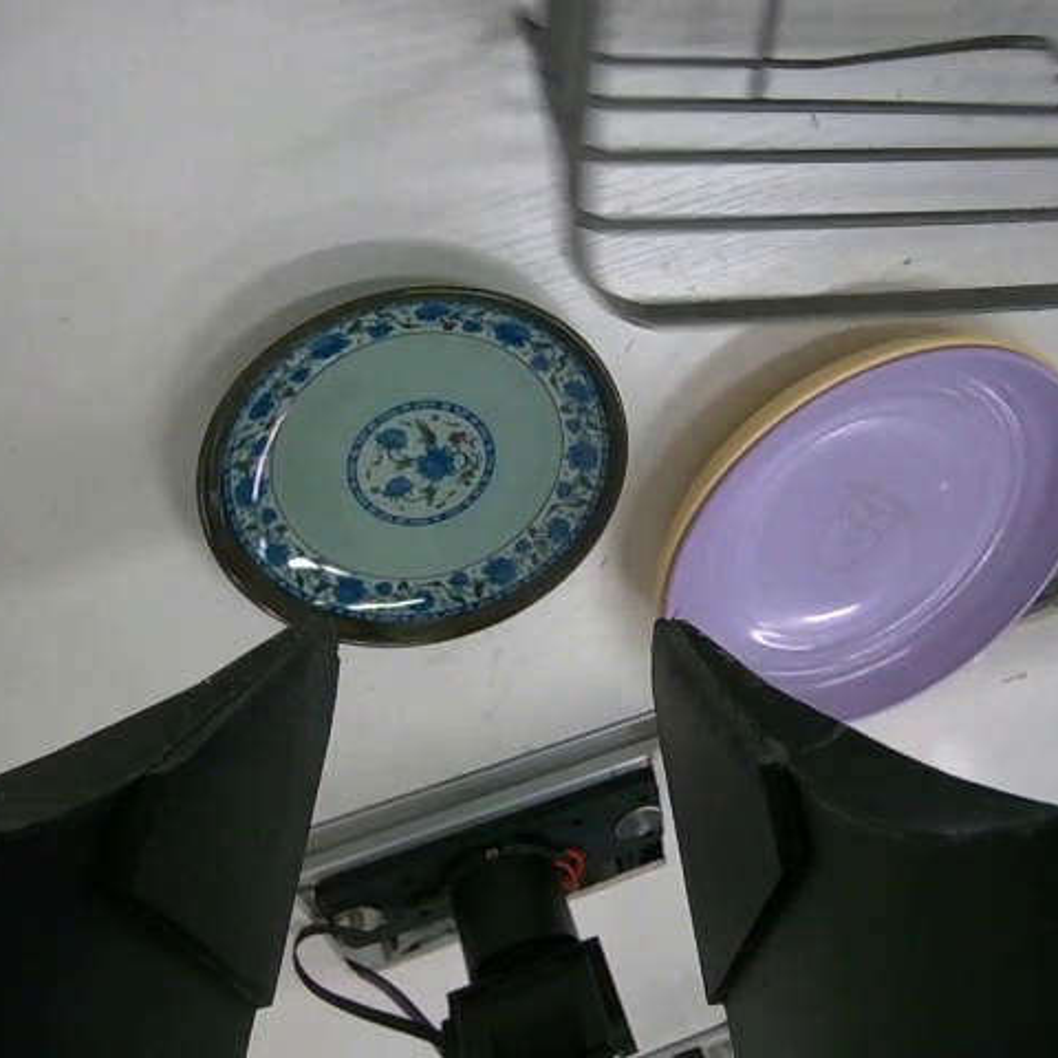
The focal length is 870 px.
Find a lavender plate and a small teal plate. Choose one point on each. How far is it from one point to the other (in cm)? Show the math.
Lavender plate: pixel (895, 523), depth ≈ 39.2 cm
Small teal plate: pixel (411, 472), depth ≈ 31.3 cm
Offset in the image plane ≈ 21.2 cm
Depth offset = 39.2 − 31.3 = 7.9 cm
Distance = √(offset in the image plane² + depth offset²) = √(21.2² + 7.9²) = 22.6 cm
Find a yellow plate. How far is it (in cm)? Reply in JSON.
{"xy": [816, 384], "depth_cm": 31.0}
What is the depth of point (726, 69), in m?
0.256
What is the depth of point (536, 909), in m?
0.447
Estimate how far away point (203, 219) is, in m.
0.244
